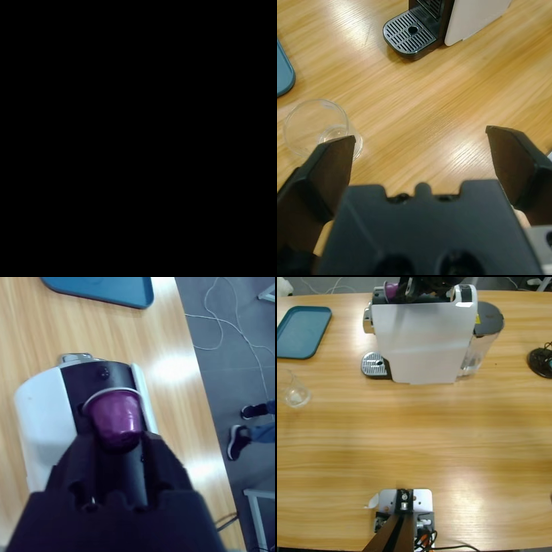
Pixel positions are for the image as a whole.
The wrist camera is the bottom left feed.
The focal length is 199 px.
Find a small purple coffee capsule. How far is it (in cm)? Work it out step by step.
Pixel: (116, 413)
Edge pixels: (92, 419), (140, 418)
Span in the image = sqrt((140 - 92)^2 + (419 - 418)^2) = 48 px
Actual span: about 2.9 cm
Depth = focal length * actual span / span in the image = 199 * 2.9 / 48 = 12.0 cm
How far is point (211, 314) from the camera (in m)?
1.66
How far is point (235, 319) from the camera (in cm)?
180.1
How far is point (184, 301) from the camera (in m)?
1.55
